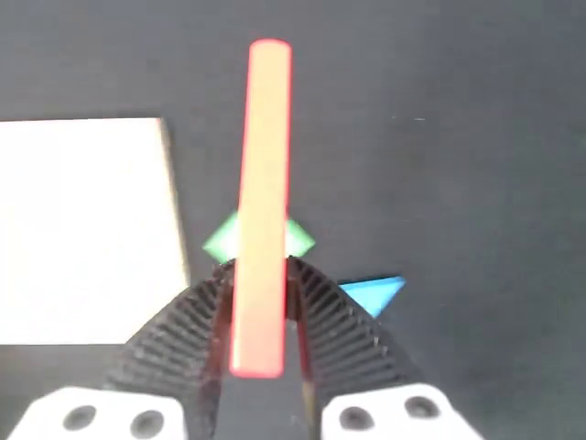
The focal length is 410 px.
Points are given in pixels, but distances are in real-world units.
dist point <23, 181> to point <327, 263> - 0.161 m
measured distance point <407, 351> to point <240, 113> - 0.163 m
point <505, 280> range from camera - 0.226 m
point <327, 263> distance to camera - 0.224 m
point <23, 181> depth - 0.210 m
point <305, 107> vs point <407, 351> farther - point <407, 351>
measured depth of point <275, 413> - 0.255 m
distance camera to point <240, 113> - 0.200 m
